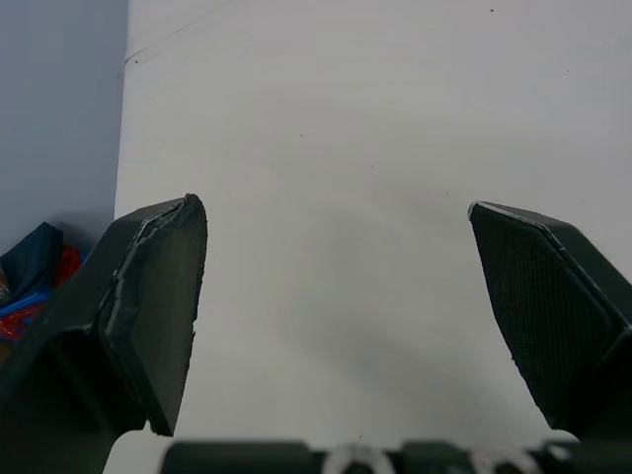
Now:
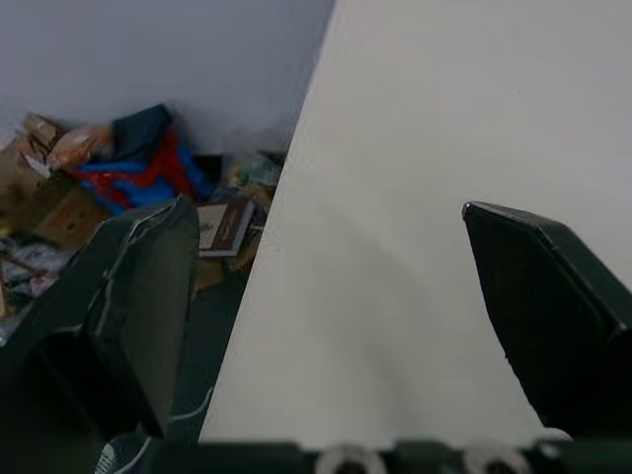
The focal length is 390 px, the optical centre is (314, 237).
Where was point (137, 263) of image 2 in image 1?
on the gripper
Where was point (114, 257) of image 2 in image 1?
on the gripper
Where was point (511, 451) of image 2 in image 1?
on the gripper
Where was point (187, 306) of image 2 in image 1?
on the gripper
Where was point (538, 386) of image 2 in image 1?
on the gripper
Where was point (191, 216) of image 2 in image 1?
on the gripper
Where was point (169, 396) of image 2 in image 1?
on the gripper
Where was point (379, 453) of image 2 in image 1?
on the gripper
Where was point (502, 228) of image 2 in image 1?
on the gripper
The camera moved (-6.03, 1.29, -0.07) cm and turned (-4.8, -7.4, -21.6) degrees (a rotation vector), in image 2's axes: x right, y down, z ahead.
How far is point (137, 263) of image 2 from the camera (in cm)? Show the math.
Same point in image 1: it moves with the camera, so can't triangulate
Depth ~ 6.1 cm
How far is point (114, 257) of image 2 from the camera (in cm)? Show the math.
Same point in image 1: it moves with the camera, so can't triangulate
Depth ~ 6.2 cm
